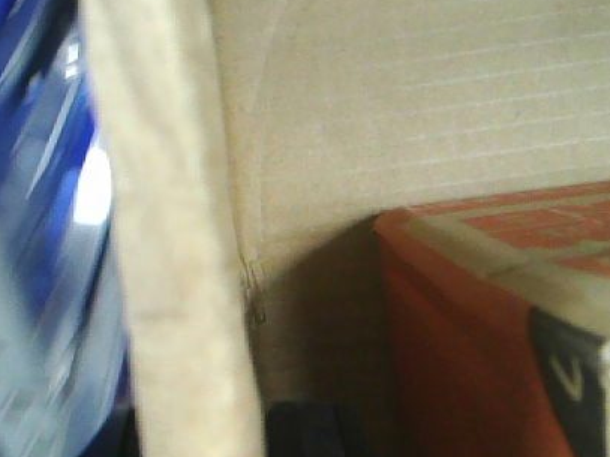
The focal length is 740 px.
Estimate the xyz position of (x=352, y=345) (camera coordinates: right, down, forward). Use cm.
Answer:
(1.6, 4.0, 25.8)

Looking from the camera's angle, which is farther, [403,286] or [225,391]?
[403,286]

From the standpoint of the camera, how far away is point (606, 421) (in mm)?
99

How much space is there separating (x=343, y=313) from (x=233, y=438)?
0.627 ft

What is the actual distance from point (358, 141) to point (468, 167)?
0.118 feet

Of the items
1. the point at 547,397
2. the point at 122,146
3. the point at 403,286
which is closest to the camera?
the point at 122,146

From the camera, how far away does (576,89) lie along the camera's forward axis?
0.848 feet

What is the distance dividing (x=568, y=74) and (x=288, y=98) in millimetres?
92

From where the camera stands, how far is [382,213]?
0.244m

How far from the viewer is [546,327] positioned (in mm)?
112

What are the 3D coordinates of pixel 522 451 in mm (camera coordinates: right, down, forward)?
(36, 37, 129)

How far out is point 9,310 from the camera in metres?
0.316

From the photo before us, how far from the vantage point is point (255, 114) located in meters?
0.254

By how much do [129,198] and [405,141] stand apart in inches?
7.71

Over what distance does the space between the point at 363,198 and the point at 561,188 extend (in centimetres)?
5.9

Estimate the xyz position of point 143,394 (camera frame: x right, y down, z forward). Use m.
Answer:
(-0.014, 0.015, 0.065)

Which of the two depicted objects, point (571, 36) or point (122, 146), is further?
point (571, 36)

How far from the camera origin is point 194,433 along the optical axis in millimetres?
65

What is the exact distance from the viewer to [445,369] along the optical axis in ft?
0.548

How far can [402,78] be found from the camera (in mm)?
245

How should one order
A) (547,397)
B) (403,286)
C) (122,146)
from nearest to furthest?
(122,146) < (547,397) < (403,286)

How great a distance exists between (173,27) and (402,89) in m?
0.192

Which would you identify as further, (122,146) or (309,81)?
(309,81)
